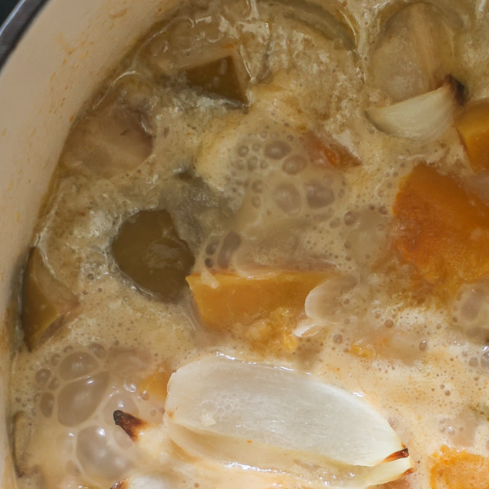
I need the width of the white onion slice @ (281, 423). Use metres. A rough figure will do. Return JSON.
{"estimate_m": 0.03}
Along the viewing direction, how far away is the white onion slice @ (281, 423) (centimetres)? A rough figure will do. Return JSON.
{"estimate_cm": 35}
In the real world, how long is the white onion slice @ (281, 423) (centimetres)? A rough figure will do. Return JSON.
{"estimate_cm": 7}
